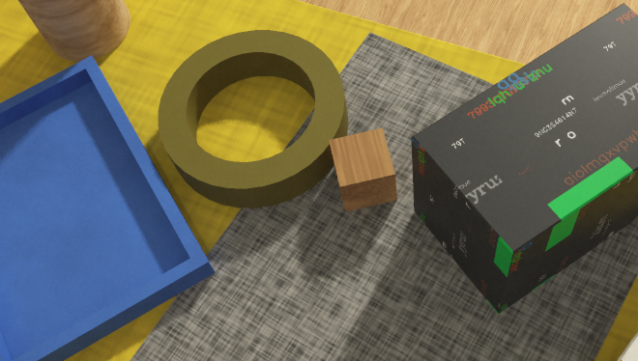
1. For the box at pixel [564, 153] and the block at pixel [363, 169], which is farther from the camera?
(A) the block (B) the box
A
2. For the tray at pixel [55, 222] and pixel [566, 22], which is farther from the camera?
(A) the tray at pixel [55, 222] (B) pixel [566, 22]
B
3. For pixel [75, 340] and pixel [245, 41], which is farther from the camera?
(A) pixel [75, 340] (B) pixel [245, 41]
B
